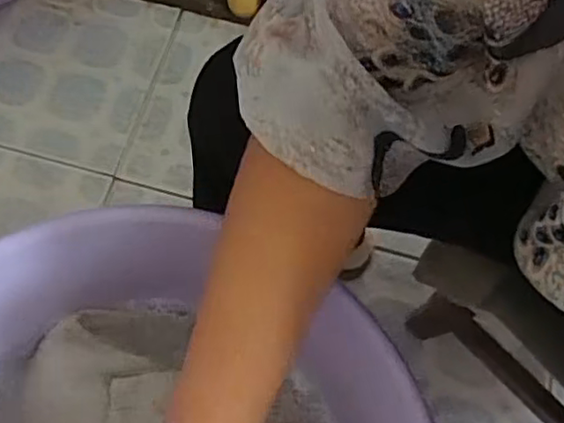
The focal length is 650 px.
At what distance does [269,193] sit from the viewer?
341 millimetres

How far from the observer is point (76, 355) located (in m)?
0.49

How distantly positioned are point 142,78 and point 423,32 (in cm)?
70.4

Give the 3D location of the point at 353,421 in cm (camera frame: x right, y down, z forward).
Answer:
(5.0, 14.8, 49.3)

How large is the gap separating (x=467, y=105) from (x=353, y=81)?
0.07 meters

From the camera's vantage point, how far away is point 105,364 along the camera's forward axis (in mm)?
496

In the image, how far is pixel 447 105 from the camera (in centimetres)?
35.1

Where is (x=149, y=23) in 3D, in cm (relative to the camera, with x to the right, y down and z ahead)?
(-20.4, -28.9, 96.1)

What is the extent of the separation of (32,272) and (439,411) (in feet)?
1.79

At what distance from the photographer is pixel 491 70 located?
28.5 centimetres

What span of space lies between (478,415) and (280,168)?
0.59 m

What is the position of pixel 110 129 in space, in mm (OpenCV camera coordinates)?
(-244, -117, 905)

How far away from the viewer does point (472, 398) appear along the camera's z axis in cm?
82.0

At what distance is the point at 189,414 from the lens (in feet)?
1.14

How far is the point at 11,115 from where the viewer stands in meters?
0.90

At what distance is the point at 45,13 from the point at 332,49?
776 mm

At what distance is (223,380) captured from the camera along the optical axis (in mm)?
350
